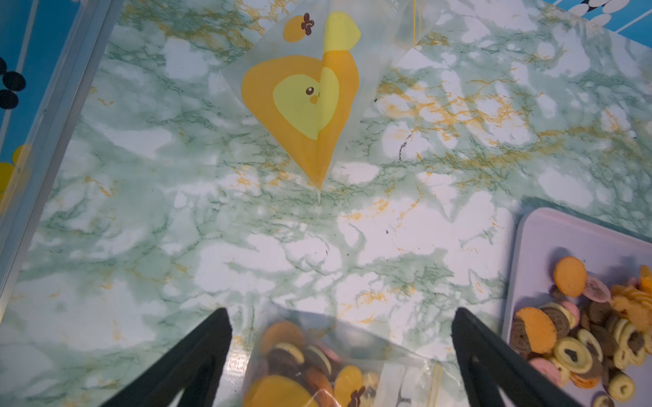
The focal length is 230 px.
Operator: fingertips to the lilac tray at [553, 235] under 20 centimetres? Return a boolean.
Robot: False
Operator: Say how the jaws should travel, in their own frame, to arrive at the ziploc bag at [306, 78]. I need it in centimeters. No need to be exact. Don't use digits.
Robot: Left three centimetres; up eight centimetres; forward sixteen centimetres.
